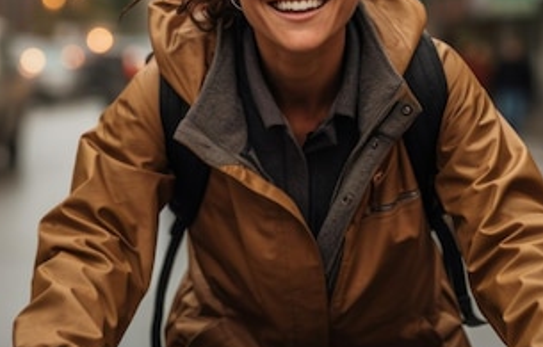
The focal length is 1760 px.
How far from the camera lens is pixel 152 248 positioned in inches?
121

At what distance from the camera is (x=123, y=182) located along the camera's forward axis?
3.02m

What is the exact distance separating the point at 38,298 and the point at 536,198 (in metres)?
0.85

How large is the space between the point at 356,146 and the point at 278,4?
277 millimetres

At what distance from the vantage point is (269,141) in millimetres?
3076

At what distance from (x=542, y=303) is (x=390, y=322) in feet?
1.46

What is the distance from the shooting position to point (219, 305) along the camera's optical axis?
323cm

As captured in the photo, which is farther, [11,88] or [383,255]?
[11,88]

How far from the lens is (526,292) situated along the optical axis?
2.82m

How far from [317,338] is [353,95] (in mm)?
432

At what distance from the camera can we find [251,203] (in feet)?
9.84

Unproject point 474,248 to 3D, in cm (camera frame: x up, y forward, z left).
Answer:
(-12, 295, -34)

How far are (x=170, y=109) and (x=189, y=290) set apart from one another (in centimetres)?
43

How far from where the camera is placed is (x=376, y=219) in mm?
3073

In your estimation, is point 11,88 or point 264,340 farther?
point 11,88

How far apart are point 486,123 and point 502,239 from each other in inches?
9.4

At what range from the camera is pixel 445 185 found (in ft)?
10.1

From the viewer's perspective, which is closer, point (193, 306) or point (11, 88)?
point (193, 306)

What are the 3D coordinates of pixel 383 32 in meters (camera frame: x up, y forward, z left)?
(0.25, 3.14, -0.20)

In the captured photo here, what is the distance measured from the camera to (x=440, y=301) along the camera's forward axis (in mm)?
3300

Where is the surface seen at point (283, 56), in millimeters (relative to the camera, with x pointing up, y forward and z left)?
(203, 3039, -21)
